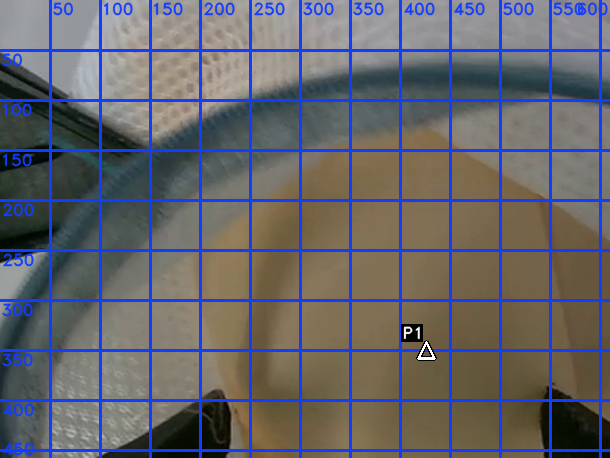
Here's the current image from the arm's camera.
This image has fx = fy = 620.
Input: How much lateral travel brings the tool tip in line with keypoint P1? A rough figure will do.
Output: Right 1 cm
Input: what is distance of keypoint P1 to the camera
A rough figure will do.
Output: 14 cm
